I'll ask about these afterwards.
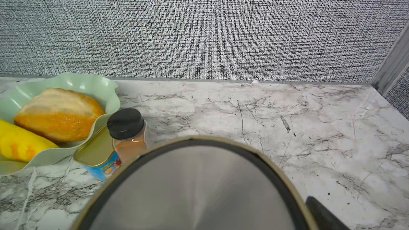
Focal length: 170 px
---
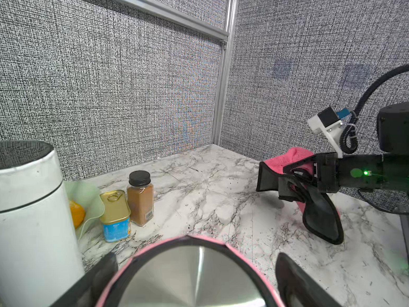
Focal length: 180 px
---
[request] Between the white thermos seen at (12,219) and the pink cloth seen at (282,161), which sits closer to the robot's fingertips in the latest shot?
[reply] The white thermos.
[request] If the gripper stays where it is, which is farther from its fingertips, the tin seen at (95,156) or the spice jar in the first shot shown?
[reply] The tin.
